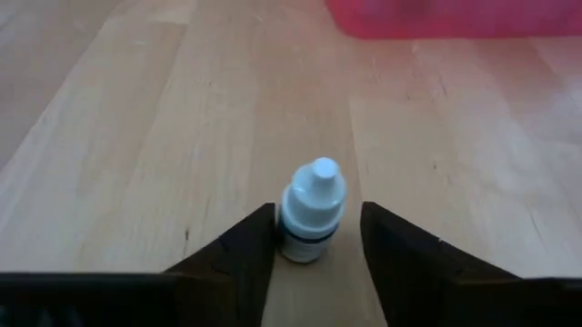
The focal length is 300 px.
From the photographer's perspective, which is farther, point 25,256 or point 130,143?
point 130,143

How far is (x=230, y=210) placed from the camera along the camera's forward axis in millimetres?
113

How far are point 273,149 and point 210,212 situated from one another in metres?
0.039

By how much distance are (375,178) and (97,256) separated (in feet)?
0.359

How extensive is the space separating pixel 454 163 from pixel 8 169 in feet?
0.620

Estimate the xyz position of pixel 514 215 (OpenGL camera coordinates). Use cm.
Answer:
(9.5, -2.1, -12.6)

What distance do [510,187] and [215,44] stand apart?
0.172 meters

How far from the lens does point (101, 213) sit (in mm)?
107

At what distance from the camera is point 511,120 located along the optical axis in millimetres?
162

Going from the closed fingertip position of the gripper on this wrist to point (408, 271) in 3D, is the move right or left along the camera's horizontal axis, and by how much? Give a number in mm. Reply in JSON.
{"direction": "right", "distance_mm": 18}

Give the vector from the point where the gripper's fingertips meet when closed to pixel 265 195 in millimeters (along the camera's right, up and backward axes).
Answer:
(-22, 7, -9)

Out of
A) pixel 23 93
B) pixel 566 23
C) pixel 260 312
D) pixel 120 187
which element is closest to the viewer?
pixel 260 312

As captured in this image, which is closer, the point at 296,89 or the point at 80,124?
the point at 80,124

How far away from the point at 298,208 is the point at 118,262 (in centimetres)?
6.7

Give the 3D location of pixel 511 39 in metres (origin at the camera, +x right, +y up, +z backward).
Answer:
(0.158, 0.092, -0.211)

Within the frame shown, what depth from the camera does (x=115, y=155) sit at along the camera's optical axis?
12.2 centimetres

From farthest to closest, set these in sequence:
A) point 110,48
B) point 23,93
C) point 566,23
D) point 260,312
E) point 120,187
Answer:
1. point 566,23
2. point 110,48
3. point 23,93
4. point 120,187
5. point 260,312

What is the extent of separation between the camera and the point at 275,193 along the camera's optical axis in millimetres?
119

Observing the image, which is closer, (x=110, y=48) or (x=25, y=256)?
(x=25, y=256)

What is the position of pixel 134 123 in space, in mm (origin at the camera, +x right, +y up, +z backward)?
(-72, 19, -132)

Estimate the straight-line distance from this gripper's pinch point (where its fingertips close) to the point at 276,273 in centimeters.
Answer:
2.5

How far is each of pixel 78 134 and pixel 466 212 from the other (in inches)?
6.67

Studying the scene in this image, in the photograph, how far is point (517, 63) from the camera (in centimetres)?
19.6

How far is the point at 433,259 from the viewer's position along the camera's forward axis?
0.064 metres

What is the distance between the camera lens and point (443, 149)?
144mm

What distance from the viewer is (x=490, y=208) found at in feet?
0.416

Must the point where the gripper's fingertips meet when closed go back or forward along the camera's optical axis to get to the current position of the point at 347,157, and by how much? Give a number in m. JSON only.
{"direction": "forward", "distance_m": 0.025}
